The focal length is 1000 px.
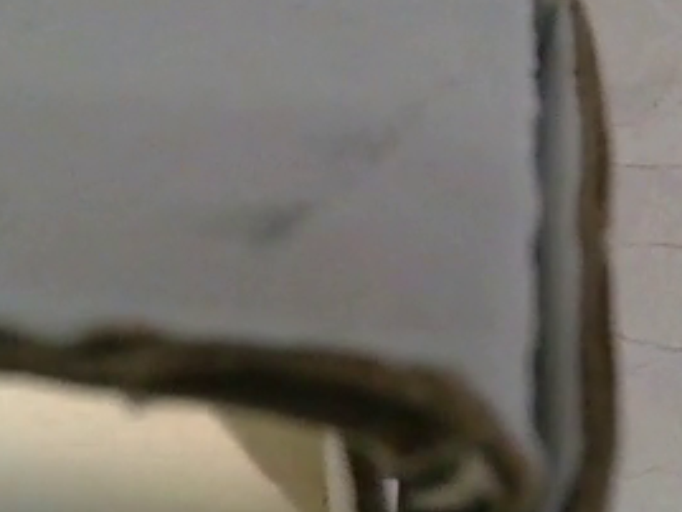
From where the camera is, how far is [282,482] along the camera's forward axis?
15.9 centimetres

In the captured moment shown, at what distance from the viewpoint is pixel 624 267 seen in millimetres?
193

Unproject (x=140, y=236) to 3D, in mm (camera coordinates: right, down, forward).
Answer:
(-23, -2, 117)

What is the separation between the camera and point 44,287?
0.114 metres

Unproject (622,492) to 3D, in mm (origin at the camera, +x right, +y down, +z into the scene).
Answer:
(56, 47, 197)

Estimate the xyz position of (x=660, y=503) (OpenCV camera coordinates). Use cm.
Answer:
(6.5, 5.0, 20.0)

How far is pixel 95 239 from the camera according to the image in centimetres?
11.7

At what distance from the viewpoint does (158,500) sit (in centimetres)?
16.0

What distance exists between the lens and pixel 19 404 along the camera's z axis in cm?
15.6

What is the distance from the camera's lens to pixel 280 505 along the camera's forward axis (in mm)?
160

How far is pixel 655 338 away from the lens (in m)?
0.196

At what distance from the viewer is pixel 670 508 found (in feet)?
0.657
